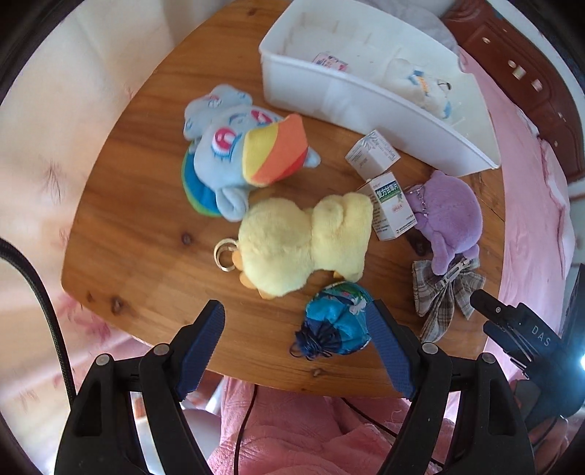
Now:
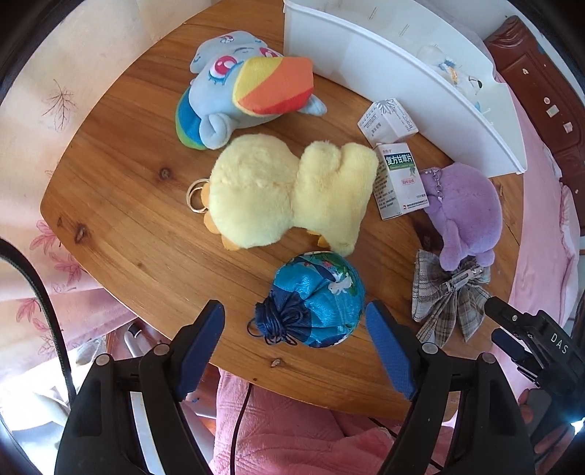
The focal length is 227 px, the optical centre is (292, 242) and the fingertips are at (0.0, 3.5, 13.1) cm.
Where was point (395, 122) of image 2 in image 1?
[379, 155]
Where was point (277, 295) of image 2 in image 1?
[312, 324]
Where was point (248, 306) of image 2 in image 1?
[287, 335]
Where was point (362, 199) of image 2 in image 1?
[364, 239]
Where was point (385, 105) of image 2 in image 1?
[368, 141]
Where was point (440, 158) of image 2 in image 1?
[420, 167]
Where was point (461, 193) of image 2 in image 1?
[443, 207]
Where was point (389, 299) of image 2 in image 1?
[395, 301]
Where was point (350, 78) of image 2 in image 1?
[332, 114]
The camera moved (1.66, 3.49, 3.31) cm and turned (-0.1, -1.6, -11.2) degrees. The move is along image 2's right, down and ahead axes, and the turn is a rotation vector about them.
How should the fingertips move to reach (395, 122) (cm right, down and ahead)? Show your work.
Same point in image 1: (379, 155)
Lens distortion: too large to triangulate
Estimated depth: about 15.3 cm
Right of the camera: about 8.5 cm
Down from the camera: about -9.9 cm
Offset = (right, down, depth) - fingertips = (8.5, -9.9, 15.3) - (0.0, 3.5, 13.1) = (8.5, -13.4, 2.2) cm
If I closed now, would that point be between the fingertips? no
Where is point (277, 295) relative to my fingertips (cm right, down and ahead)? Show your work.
Same point in image 1: (312, 324)
Lens distortion: too large to triangulate
Estimated depth: about 13.7 cm
Right of the camera = (x - centre x) * depth / focal length = (277 - 292) * 13.7 / 227 = -0.9 cm
Down from the camera = (y - centre y) * depth / focal length = (295 - 242) * 13.7 / 227 = 3.2 cm
Offset = (right, down, depth) - fingertips = (-0.9, 3.2, 13.7) - (0.0, 3.5, 13.1) = (-0.9, -0.3, 0.6) cm
If I closed now, would that point be between the fingertips? maybe
